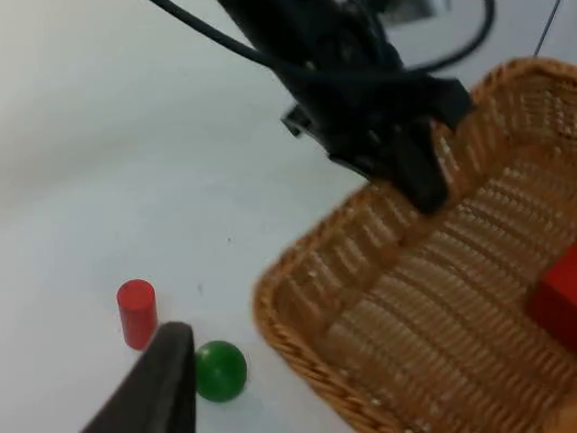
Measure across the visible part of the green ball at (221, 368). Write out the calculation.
Real span ≈ 4.3 cm
Endpoints: (221, 341), (221, 401)
Span in the image = 401 − 341 = 60 px
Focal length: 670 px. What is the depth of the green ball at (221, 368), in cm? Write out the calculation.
Depth = focal length × real span / span in the image = 670 × 4.3 / 60 = 48.0 cm
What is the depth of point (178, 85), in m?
0.782
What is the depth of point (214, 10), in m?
0.884
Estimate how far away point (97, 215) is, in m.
0.642
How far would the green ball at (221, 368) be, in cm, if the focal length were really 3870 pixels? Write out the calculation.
Depth = focal length × real span / span in the image = 3870 × 4.3 / 60 = 277.4 cm
